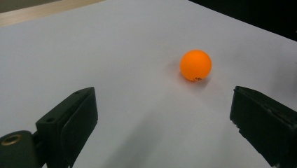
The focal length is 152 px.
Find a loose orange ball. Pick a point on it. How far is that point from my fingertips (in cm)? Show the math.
Where the fingertips would meet: pixel (162, 92), depth ≈ 11.2 cm
Loose orange ball: pixel (195, 65), depth ≈ 18.0 cm
Ahead = object depth - fingertip depth = 18.0 - 11.2 = 6.8 cm
Right of the fingertips ≈ 4.6 cm
Down from the fingertips ≈ -2.8 cm
Straight-line distance = sqrt(ahead^2 + right^2 + down^2) = sqrt(6.8^2 + 4.6^2 + (-2.8)^2) = 8.7 cm
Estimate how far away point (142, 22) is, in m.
0.30
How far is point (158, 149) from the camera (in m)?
0.14
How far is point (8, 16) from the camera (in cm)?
29.7
